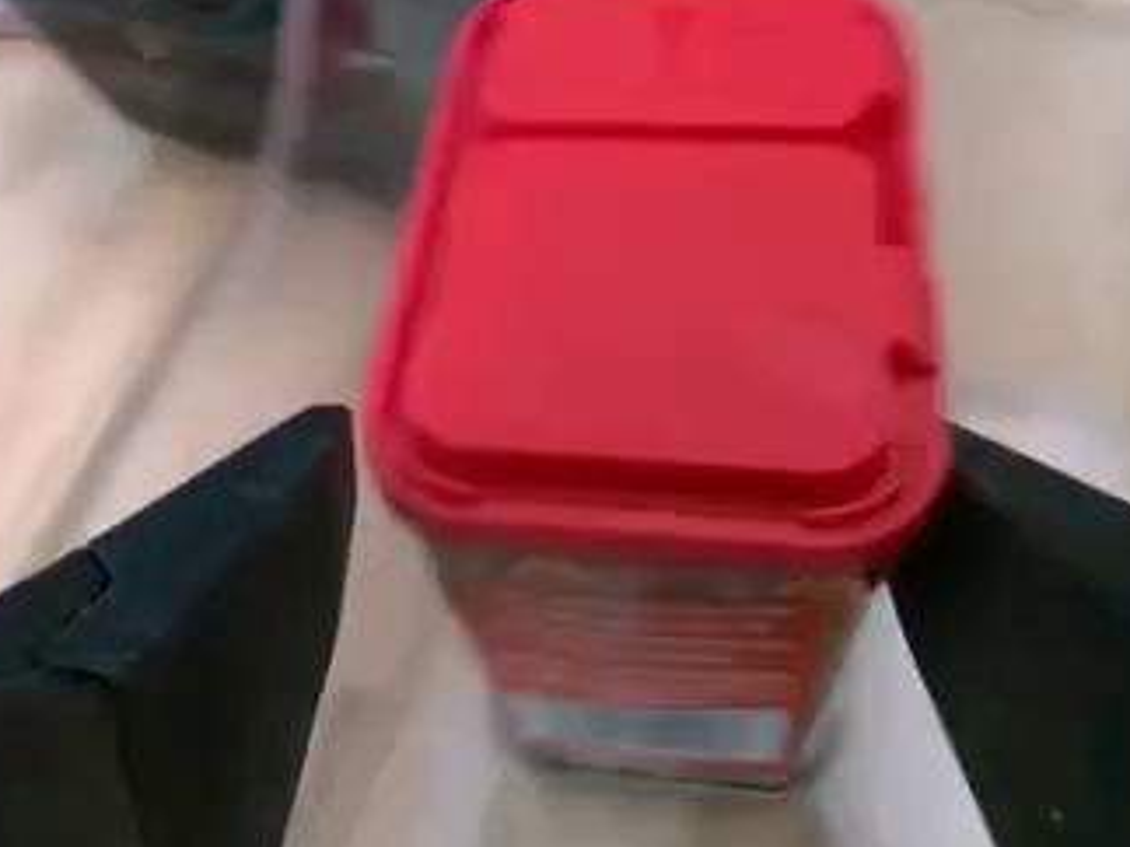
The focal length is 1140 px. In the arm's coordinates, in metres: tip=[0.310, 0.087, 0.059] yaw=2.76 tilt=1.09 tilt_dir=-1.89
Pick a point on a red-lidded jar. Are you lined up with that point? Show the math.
Red-lidded jar: pixel (659, 449)
Where the gripper would land if lowered vertically: (621, 467)
Gap right in the picture ≈ 0.003 m
Gap up in the picture ≈ -0.014 m
Picture right, in the arm's axes = (cos(yaw), sin(yaw)) = (cos(2.76), sin(2.76)) = (-0.928, 0.372)
Picture up, in the arm's axes = (-sin(yaw), cos(yaw)) = (-0.372, -0.928)
Move = gap right * picture right + gap up * picture up = 0.003 * (-0.928, 0.372) + (-0.014) * (-0.372, -0.928) = (0.002, 0.014) m
Goal = tip + move = (0.310, 0.087) + (0.002, 0.014) = (0.312, 0.101) m
Distance to move = sqrt(0.002^2 + 0.014^2) = 0.014 m
Lined up (within 0.02 m)? 0.014 < 0.02, so yes
